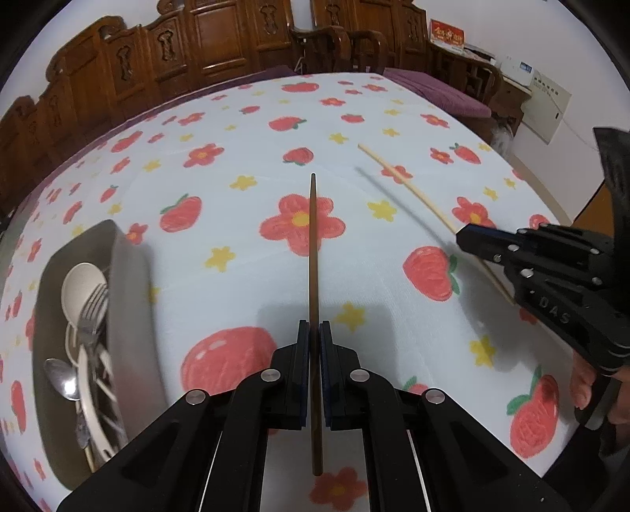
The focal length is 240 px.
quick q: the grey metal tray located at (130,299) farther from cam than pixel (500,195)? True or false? False.
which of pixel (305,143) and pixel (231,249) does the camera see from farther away Pixel (305,143).
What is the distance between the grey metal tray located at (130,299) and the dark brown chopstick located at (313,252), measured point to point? 14.2 cm.
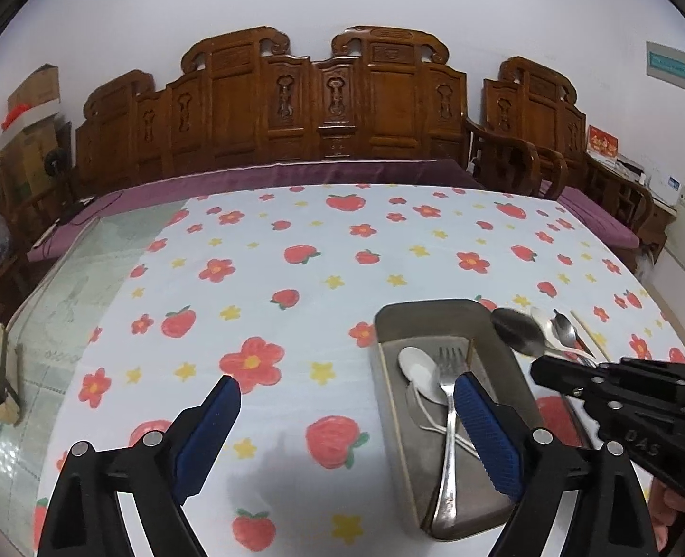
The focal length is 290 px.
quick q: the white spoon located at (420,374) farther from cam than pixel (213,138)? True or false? False.
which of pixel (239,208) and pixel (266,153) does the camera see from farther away Pixel (266,153).
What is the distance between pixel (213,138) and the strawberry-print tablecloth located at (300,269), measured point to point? 110.0 cm.
